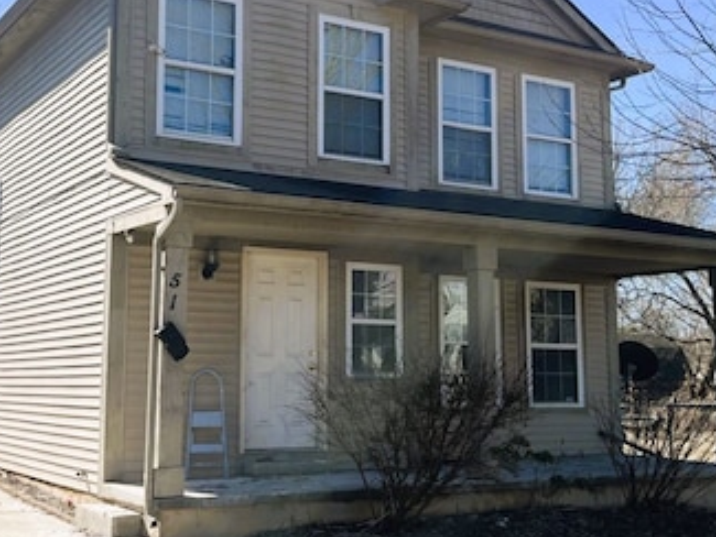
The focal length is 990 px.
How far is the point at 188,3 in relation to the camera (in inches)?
383

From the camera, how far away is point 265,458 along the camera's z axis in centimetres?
978

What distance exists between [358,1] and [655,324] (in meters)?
29.1

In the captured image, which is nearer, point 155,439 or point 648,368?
point 155,439

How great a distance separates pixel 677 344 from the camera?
32.1 meters

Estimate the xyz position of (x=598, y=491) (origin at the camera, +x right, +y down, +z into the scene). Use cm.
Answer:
(236, 220, 994)

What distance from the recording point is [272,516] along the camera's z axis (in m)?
8.19

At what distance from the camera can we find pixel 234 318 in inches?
390

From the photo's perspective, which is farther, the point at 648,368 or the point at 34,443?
the point at 648,368

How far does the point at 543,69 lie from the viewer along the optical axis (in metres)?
12.9

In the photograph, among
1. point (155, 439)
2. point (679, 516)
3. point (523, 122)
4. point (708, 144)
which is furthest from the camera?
point (523, 122)

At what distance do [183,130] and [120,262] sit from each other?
1.46 meters

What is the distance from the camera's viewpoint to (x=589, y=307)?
1284cm

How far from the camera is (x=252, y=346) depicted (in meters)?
10.0

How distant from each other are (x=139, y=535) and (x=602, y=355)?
708cm

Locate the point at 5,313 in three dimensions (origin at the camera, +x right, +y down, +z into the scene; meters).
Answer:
(-4.42, 0.56, 12.23)

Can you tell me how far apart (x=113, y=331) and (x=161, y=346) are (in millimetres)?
1381

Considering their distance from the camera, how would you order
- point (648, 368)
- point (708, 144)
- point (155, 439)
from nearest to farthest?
point (708, 144), point (155, 439), point (648, 368)

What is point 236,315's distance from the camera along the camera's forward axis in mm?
9921

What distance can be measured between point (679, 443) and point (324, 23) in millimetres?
5568

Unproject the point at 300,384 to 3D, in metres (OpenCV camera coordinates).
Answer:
(-0.59, 1.19, 10.21)

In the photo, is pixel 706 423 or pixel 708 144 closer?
pixel 708 144

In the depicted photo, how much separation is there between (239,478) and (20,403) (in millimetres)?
3493
